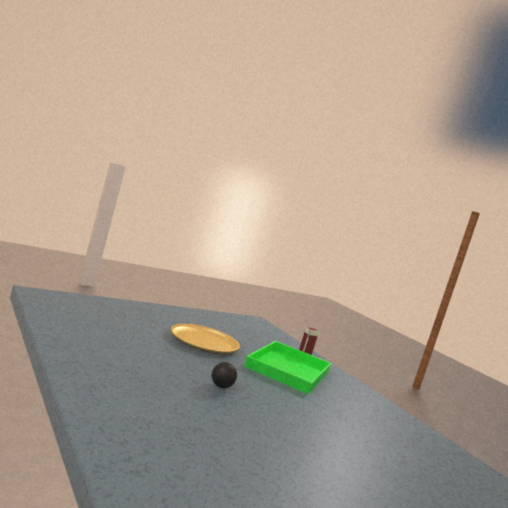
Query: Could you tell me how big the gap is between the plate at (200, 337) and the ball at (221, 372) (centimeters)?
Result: 10.8
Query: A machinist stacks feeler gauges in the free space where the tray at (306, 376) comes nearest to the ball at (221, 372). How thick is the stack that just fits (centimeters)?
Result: 10.6
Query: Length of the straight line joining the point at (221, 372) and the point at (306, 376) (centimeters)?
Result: 23.6
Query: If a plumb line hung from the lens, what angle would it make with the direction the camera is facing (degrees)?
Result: 84
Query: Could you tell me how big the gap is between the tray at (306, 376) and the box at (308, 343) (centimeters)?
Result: 2.9
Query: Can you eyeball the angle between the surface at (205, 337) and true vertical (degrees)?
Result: 89
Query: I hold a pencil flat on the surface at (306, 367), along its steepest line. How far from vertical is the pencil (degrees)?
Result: 89
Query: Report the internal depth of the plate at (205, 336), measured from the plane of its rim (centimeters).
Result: 0.9
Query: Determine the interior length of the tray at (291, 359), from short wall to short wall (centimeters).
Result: 15.6
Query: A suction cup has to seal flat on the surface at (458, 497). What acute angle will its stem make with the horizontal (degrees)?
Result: 90
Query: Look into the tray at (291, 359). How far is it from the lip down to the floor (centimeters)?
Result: 1.7
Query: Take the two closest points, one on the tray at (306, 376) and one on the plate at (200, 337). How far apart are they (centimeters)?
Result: 3.3
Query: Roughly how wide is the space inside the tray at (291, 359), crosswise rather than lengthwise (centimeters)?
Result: 11.9
